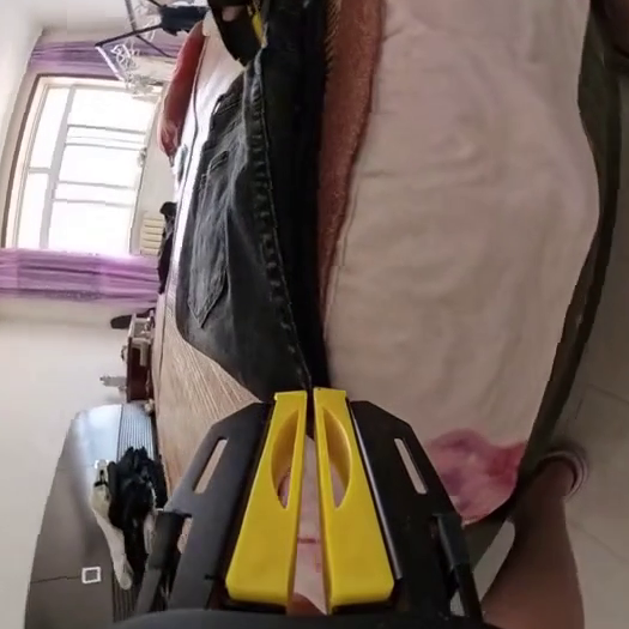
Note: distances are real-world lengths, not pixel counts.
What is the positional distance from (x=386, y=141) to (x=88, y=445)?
361.3cm

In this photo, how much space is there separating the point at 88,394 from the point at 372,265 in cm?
453.9

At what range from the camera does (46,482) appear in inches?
84.40

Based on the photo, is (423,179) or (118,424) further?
(118,424)

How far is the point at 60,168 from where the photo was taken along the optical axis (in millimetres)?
5179

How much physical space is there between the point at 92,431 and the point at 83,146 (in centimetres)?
548.4

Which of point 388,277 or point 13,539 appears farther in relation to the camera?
point 13,539

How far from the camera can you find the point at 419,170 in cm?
28.3

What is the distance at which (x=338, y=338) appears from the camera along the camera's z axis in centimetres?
32.7

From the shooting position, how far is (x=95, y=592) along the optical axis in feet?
4.300

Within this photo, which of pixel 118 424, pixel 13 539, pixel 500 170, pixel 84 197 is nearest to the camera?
pixel 500 170

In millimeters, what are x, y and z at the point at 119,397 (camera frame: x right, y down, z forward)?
(-2508, 953, 3804)

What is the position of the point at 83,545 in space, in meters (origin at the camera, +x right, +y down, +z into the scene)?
(-1.637, 1.507, 1.621)

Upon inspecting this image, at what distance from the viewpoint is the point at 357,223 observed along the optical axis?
30.9cm

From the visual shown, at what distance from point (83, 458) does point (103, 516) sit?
5.682 feet

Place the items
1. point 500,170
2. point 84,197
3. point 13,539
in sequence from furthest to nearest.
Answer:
1. point 84,197
2. point 13,539
3. point 500,170

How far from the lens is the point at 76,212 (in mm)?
5499

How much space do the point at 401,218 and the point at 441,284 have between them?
0.068 metres

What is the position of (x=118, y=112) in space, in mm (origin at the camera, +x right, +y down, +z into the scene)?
(-3600, -4075, 5361)

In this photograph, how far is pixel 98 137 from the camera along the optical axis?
535.8 centimetres

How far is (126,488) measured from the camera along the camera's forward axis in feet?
4.406

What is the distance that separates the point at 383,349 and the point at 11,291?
707.6cm
